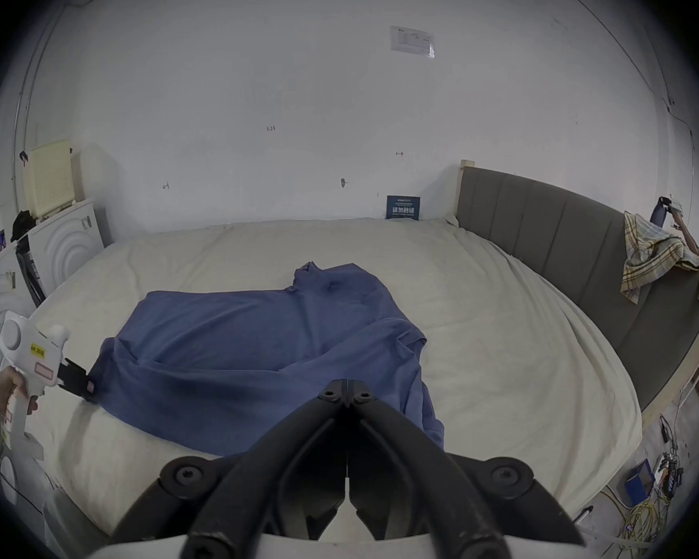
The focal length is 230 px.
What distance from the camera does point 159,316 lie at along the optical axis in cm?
40.0

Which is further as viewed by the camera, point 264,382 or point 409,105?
point 409,105

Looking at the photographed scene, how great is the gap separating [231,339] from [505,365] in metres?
0.49

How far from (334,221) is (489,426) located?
37.57 inches

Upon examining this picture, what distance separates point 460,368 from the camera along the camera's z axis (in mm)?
333

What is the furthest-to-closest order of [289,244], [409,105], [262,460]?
[409,105], [289,244], [262,460]

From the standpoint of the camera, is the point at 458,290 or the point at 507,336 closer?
the point at 507,336

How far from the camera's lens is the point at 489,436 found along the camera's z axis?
22.7 centimetres

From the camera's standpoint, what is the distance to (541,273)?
0.52 metres

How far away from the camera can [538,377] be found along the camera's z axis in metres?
0.29

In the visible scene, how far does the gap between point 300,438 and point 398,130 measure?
1189 mm

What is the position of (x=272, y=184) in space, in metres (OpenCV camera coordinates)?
(-0.374, -0.463, 1.018)

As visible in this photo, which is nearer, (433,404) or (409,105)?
(433,404)

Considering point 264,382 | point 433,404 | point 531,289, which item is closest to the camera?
point 433,404

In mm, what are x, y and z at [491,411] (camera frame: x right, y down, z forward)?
(209, 192, 259)

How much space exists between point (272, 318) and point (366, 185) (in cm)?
85.8

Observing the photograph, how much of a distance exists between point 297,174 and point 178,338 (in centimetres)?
90.4

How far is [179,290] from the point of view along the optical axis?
497 millimetres

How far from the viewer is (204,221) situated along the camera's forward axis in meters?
1.06

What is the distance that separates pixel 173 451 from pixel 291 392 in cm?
19.9

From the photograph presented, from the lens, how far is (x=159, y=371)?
27.8 centimetres

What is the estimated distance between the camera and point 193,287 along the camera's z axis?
51.4 cm

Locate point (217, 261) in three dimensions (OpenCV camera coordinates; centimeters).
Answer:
(-41.7, -6.0, 65.1)
